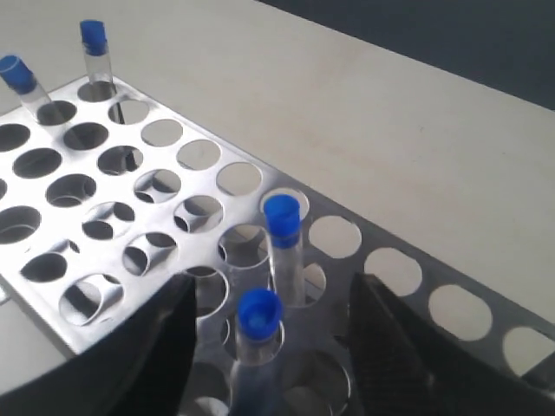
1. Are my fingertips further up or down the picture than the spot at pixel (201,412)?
Up
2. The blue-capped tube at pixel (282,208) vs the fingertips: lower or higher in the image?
Higher
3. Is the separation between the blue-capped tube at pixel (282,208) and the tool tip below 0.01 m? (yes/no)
No
